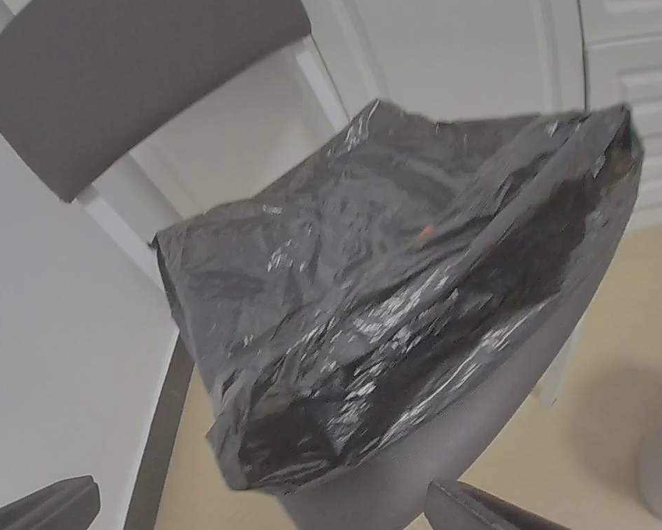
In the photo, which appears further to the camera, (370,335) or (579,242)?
(579,242)

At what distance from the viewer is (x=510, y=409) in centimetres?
21.9

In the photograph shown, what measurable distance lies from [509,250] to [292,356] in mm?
134

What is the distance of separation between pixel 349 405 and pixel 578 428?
0.572 m

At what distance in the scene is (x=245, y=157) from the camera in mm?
638

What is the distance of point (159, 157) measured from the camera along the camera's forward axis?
0.628 metres

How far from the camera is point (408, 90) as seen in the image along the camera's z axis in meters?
0.556

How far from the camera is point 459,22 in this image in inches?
18.75

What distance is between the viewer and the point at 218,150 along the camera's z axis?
0.627m

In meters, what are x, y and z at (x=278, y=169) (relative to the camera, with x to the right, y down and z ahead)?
(-0.094, -0.178, 0.662)

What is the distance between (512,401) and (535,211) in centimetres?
11.9

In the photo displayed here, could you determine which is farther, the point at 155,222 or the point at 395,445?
the point at 155,222

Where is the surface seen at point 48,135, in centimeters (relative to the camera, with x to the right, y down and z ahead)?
(-27.9, -14.3, 29.0)

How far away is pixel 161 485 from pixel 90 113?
0.793 meters

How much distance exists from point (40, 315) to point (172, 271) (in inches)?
18.63

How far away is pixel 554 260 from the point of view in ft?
0.693

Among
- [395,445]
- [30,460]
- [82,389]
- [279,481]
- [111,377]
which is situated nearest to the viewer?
[279,481]

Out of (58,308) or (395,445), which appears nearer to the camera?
(395,445)

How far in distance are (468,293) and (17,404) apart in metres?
0.695

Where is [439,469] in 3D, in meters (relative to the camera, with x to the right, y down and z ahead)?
(0.070, 0.120, 0.197)

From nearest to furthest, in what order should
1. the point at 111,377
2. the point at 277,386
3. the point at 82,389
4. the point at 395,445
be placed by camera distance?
the point at 277,386 < the point at 395,445 < the point at 82,389 < the point at 111,377

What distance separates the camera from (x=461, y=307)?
19.5cm

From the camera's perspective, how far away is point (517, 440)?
0.554 meters
